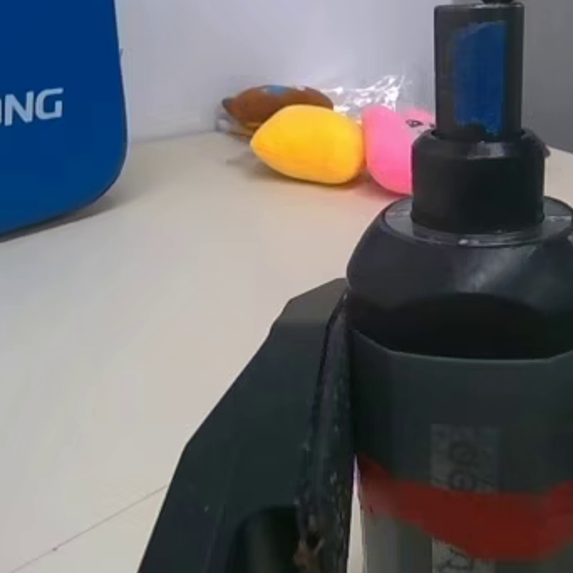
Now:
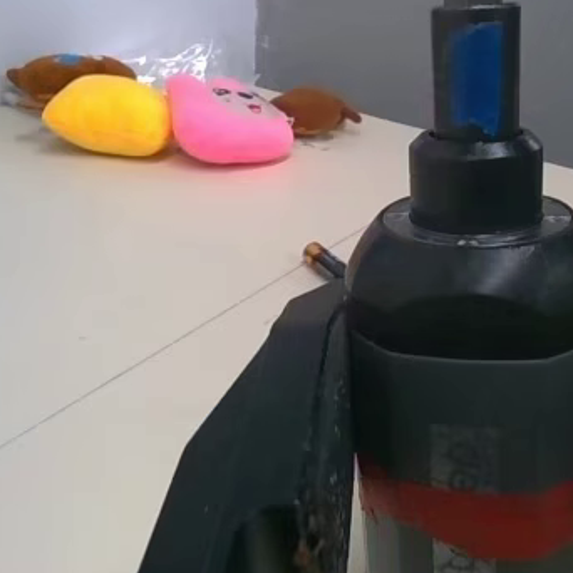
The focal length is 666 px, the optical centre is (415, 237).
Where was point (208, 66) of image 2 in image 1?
[399, 96]
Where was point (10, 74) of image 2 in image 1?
[225, 103]
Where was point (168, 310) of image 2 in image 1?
hidden
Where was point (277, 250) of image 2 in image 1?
hidden
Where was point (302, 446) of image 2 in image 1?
on the gripper
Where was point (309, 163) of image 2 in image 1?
hidden
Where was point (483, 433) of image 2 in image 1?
on the gripper
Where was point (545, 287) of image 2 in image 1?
on the gripper
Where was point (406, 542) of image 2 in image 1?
on the gripper
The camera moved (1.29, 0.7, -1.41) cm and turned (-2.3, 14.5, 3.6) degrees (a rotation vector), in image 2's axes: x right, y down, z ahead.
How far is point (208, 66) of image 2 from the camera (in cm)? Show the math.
Same point in image 1: (399, 96)
Lens distortion: small
Without the rotation = (399, 96) rotated by (2.3, -14.5, -3.6) degrees = (214, 68)
Shift in x = 214 - 208 = 6 px, too small to triangulate
Depth by eye ≈ 71.4 cm
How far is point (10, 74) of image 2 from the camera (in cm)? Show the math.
Same point in image 1: (225, 103)
Lens distortion: too large to triangulate
Depth by eye ≈ 59.0 cm
